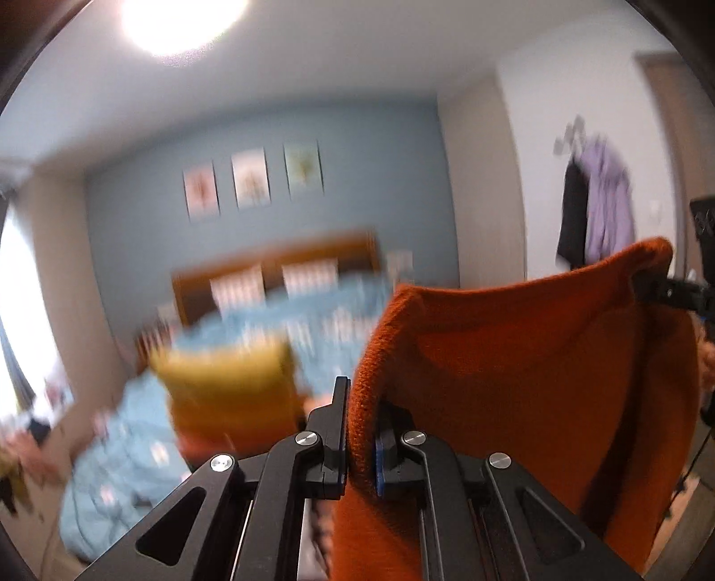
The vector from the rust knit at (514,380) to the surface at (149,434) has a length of 3 feet.
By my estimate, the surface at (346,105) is 6 feet from the camera.
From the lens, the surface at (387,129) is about 7 feet away.
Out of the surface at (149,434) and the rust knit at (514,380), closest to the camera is the rust knit at (514,380).
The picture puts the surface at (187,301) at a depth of 7 feet.
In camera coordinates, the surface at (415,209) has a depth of 8 feet.
